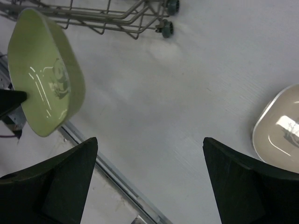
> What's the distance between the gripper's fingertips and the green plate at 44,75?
The green plate at 44,75 is 208 mm away.
